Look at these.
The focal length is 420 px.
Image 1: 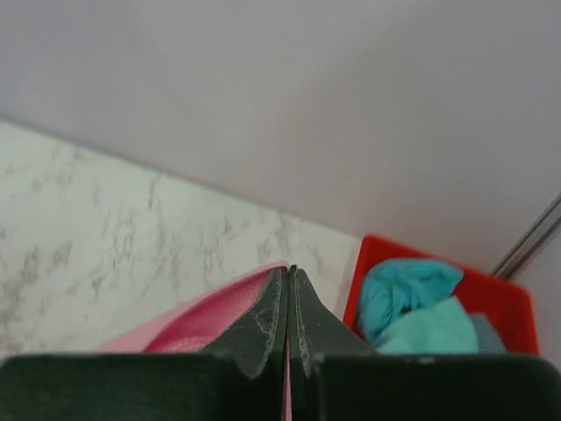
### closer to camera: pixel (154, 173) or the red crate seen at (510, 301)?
The red crate seen at (510, 301)

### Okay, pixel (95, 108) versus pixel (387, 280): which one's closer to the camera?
Pixel (387, 280)

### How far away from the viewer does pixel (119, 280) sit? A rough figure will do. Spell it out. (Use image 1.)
Sixty-five centimetres

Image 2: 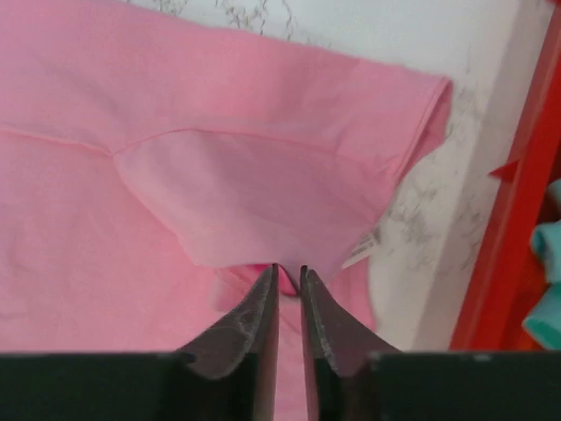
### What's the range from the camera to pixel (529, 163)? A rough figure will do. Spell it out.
Twenty-three centimetres

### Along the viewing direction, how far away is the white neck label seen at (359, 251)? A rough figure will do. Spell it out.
Thirty centimetres

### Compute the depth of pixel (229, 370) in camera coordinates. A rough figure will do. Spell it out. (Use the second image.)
Six centimetres

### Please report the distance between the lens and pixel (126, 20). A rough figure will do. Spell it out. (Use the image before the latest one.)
Sixty-six centimetres

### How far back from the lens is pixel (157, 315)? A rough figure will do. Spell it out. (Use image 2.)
Thirty centimetres

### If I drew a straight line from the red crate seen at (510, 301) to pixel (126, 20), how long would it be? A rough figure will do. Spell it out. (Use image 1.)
Seventy-seven centimetres

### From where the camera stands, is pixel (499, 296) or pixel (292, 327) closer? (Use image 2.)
Pixel (499, 296)

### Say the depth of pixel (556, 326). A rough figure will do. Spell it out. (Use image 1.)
Fifty-eight centimetres

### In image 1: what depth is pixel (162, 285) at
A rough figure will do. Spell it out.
Sixty-six centimetres

